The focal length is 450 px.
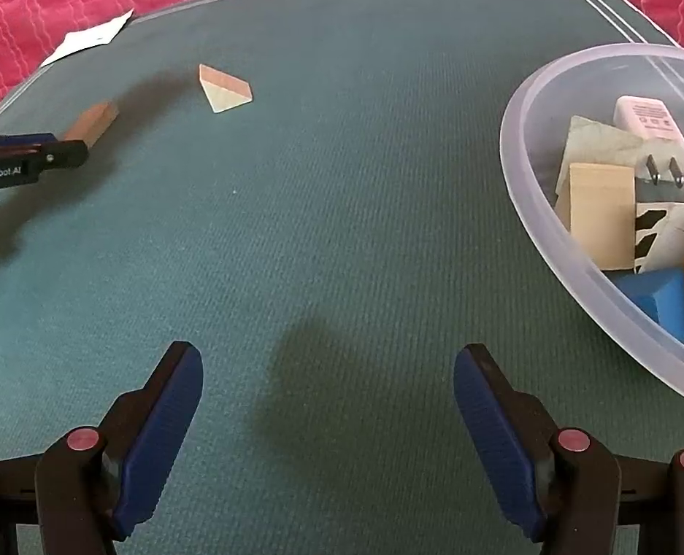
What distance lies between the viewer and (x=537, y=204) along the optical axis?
0.434 ft

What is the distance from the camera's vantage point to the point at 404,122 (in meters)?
0.234

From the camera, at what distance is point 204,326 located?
0.557ft

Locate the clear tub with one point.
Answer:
[535,203]

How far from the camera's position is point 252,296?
175 millimetres

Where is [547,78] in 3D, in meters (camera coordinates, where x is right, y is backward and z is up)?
(0.097, -0.179, 0.090)

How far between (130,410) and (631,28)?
1.379 ft

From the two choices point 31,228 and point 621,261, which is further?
point 31,228

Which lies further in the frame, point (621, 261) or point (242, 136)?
point (242, 136)

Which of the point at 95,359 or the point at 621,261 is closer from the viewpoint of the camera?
the point at 621,261

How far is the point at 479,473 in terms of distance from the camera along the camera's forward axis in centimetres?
11.9

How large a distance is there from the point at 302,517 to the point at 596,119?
22.0cm

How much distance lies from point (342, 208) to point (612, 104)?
156 millimetres

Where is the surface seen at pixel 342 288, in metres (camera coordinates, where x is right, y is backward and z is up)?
(0.000, -0.170, -0.004)

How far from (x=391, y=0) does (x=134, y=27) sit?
37.1cm

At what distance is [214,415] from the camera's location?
0.475 feet

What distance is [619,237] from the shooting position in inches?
5.71

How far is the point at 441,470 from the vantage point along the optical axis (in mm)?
122
